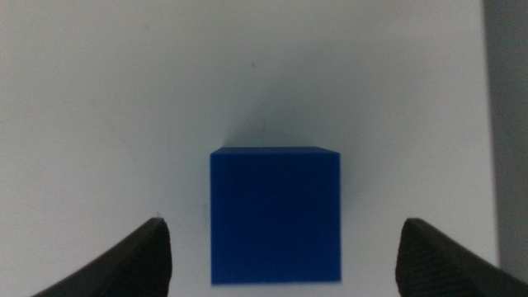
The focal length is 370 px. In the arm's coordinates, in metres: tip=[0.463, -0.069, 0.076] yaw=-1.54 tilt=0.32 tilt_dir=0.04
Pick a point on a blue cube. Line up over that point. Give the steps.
Blue cube: at (275, 218)
Going straight down, the gripper lands at: (282, 233)
Error right in the picture ≈ -0.003 m
Error up in the picture ≈ 0.005 m
Picture right, in the arm's axes = (cos(yaw), sin(yaw)) = (cos(-1.54), sin(-1.54)) = (0.031, -1.000)
Picture up, in the arm's axes = (-sin(yaw), cos(yaw)) = (1.000, 0.031)
Move = error right · picture right + error up · picture up = -0.003 · (0.031, -1.000) + 0.005 · (1.000, 0.031) = (0.005, 0.003) m
New position = tip + move = (0.463, -0.069) + (0.005, 0.003) = (0.468, -0.066) m
Length of the move = √(0.005² + 0.003²) = 0.006 m
Lined up before moving (within 0.02 m)? 0.006 < 0.02, so yes
